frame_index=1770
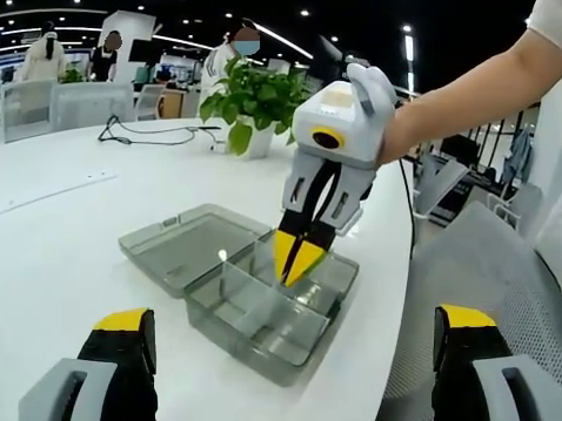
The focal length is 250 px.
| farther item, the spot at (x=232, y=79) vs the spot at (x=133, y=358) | the spot at (x=232, y=79) |
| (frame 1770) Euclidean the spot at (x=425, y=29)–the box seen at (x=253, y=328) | 458.7 cm |
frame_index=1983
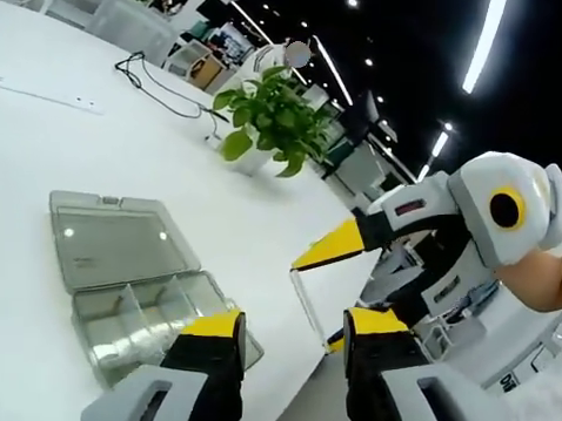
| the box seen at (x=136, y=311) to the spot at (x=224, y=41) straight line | 550.5 cm |
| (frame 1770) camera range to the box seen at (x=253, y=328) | 22.0 cm |
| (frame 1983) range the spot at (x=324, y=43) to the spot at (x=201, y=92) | 446.0 cm |
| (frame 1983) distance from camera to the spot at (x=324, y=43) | 424.8 cm |
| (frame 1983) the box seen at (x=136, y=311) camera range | 16.8 cm |
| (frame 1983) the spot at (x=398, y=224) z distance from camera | 14.7 cm |
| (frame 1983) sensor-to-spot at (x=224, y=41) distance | 419.0 cm |
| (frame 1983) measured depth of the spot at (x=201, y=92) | 108.5 cm |
